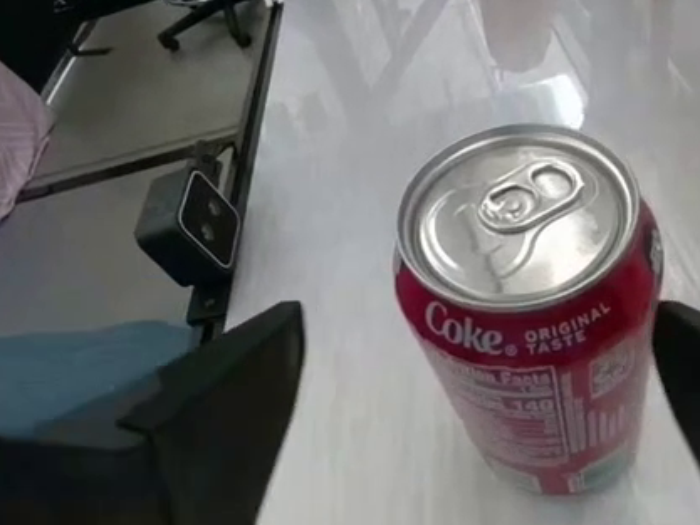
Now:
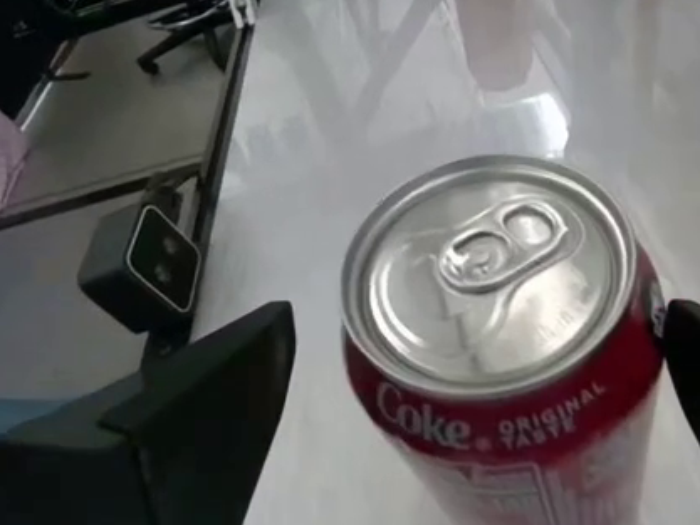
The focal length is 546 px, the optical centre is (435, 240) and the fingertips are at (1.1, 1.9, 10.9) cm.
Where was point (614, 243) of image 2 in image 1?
[622, 196]
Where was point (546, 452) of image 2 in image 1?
[561, 357]
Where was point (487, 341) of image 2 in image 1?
[517, 269]
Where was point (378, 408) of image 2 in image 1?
[426, 323]
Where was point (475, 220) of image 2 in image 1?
[508, 176]
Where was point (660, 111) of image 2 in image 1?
[676, 93]
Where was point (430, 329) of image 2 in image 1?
[470, 260]
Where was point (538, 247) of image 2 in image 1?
[559, 198]
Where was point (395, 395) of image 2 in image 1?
[441, 311]
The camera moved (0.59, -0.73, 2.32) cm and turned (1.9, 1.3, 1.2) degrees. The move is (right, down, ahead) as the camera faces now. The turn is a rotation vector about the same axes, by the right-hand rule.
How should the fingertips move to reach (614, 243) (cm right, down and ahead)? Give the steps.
Match in image 1: (622, 196)
Lens distortion: small
Without the rotation = (622, 196) rotated by (-1.9, -1.3, -1.2) degrees = (607, 211)
Parallax in y = 211 - 243 = -32 px
Pixels from centre = 211 - 240 = -29 px
Depth = (focal length * move down - pixels from centre * move ahead) / parallax = (546 * (-0.73) - (-29) * 2.32) / (-32) = (-398.58 - (-67.28)) / (-32) = -331.3 / (-32) = 10.4 cm
Right of the camera = (x - centre x) * depth / focal length = (614 - 435) * 10.4 / 546 = 3.4 cm
Down from the camera = (y - centre y) * depth / focal length = (243 - 240) * 10.4 / 546 = 0.1 cm
Offset = (right, down, depth) - fingertips = (3.4, 0.1, 10.4) - (1.1, 1.9, 10.9) = (2.3, -1.8, -0.5) cm
Is that point where the fingertips would close? no
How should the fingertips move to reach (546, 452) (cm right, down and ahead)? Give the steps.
Match in image 1: (561, 357)
Lens distortion: small
Without the rotation = (561, 357) rotated by (-1.9, -1.3, -1.2) degrees = (552, 373)
Parallax in y = 373 - 452 = -79 px
Pixels from centre = 373 - 240 = 133 px
Depth = (focal length * move down - pixels from centre * move ahead) / parallax = (546 * (-0.73) - 133 * 2.32) / (-79) = (-398.58 - 308.56) / (-79) = -707.14 / (-79) = 9.0 cm
Right of the camera = (x - centre x) * depth / focal length = (546 - 435) * 9.0 / 546 = 1.8 cm
Down from the camera = (y - centre y) * depth / focal length = (452 - 240) * 9.0 / 546 = 3.5 cm
Offset = (right, down, depth) - fingertips = (1.8, 3.5, 9.0) - (1.1, 1.9, 10.9) = (0.7, 1.6, -1.9) cm
Is that point where the fingertips would close? yes
